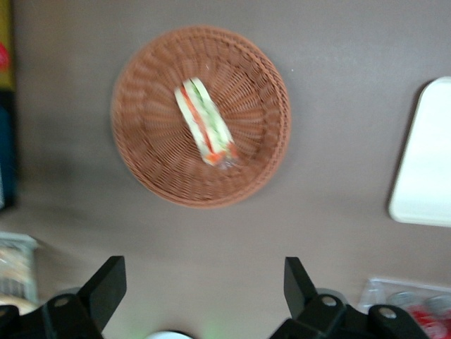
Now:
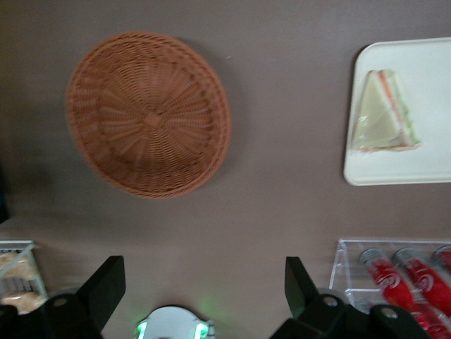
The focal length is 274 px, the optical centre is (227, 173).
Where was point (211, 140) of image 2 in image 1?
[260, 152]
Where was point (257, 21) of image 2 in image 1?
[328, 39]
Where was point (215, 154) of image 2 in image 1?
[266, 167]
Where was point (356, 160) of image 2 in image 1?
[403, 195]
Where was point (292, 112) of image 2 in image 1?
[346, 136]
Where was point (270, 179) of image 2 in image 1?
[310, 203]
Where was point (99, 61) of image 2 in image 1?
[161, 51]
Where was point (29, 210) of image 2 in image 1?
[38, 201]
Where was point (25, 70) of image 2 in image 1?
[74, 51]
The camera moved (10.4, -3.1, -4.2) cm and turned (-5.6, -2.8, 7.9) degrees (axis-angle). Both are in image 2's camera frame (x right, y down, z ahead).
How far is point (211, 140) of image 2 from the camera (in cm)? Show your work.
Same point in image 1: (260, 152)
Lens distortion: small
With the camera's turn undone = (260, 152) rotated by (5.6, 2.8, -7.9) degrees = (269, 119)
Parallax in x = 269 - 211 = 58 px
Pixels from centre = 269 - 227 = 42 px
Depth = (focal length * move right - pixels from centre * move ahead) / parallax = (274 * 10.4 - 42 * (-4.2)) / 58 = (2849.6 - (-176.4)) / 58 = 3026 / 58 = 52.2 cm
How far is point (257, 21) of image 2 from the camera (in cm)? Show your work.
Same point in image 1: (328, 39)
Lens distortion: small
With the camera's turn undone = (328, 39) rotated by (5.6, 2.8, -7.9) degrees = (327, -14)
Parallax in x = 327 - 257 = 70 px
Pixels from centre = 327 - 227 = 100 px
Depth = (focal length * move right - pixels from centre * move ahead) / parallax = (274 * 10.4 - 100 * (-4.2)) / 70 = (2849.6 - (-420)) / 70 = 3269.6 / 70 = 46.7 cm
